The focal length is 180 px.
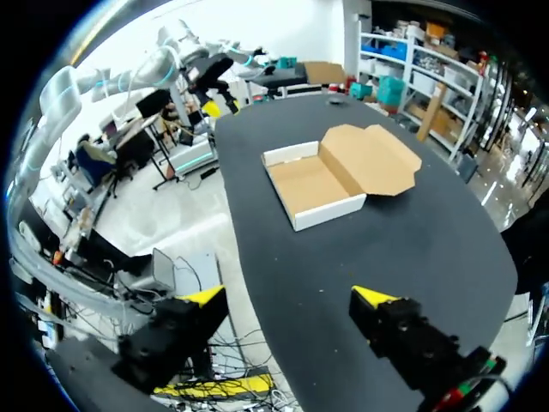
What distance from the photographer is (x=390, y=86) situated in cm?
171.2

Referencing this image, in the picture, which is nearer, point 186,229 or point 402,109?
point 186,229

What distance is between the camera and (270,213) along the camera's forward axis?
1.141ft

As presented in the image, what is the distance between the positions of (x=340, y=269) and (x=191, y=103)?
2995 mm

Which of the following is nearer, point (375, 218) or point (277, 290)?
point (277, 290)

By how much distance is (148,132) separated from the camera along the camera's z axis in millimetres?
1894

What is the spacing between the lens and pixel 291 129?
21.16 inches

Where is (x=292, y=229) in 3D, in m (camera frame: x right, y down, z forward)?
(0.011, 0.016, 0.323)

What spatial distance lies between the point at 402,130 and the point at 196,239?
1420mm

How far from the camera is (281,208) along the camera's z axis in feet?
1.158

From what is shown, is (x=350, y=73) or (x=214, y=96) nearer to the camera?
(x=214, y=96)

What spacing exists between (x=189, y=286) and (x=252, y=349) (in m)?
0.527

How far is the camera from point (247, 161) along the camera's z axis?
0.452 metres

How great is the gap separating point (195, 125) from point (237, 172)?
5.640 feet

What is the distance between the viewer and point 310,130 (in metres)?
0.523

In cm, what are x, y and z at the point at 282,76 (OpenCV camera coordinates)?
(-3.6, -122.8, 117.1)

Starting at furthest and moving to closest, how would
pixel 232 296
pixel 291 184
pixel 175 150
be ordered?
pixel 175 150 > pixel 232 296 > pixel 291 184

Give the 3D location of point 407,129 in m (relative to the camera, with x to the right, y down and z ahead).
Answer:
(1.723, -1.313, 1.903)

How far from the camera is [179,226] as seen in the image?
1.312 m

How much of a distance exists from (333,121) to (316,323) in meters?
0.619

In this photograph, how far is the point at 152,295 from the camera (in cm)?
78.9

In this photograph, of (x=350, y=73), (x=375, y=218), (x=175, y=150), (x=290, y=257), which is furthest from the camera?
(x=350, y=73)

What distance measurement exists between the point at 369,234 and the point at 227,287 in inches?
37.12
